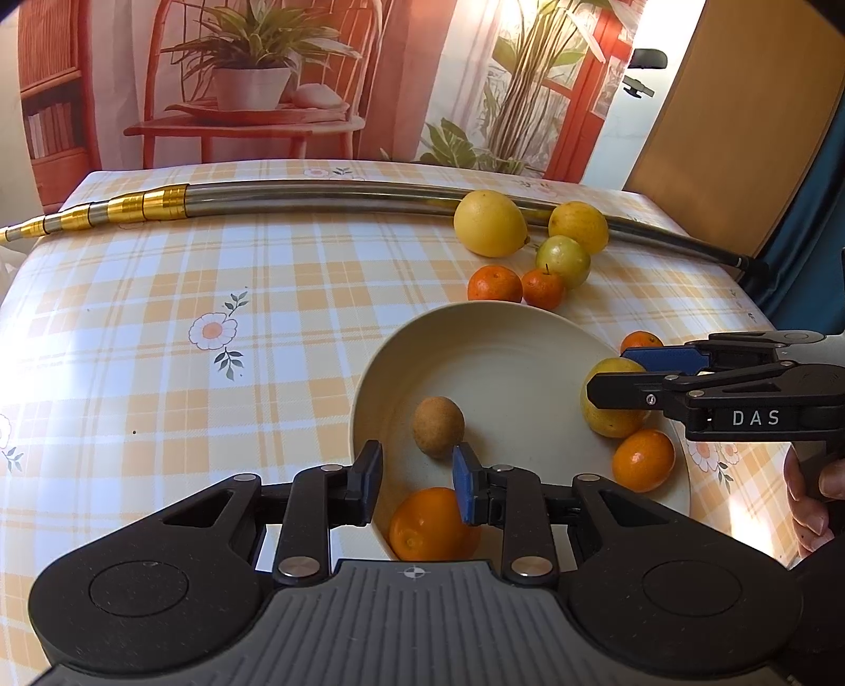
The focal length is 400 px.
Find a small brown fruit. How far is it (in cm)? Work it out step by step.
Position in the image: (438, 420)
Endpoints: (438, 396), (438, 458)
Apparent span = 458 - 396 = 62 px
True span ≈ 3.1 cm
Depth = focal length × true span / apparent span = 400 × 3.1 / 62 = 20.0 cm
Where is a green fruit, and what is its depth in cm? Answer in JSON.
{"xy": [561, 256], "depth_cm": 29.7}
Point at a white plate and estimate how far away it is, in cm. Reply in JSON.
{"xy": [515, 365], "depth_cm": 24.4}
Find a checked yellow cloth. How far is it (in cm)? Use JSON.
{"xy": [171, 358], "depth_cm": 20.0}
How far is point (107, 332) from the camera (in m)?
0.199
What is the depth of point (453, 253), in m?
0.326
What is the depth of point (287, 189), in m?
0.300
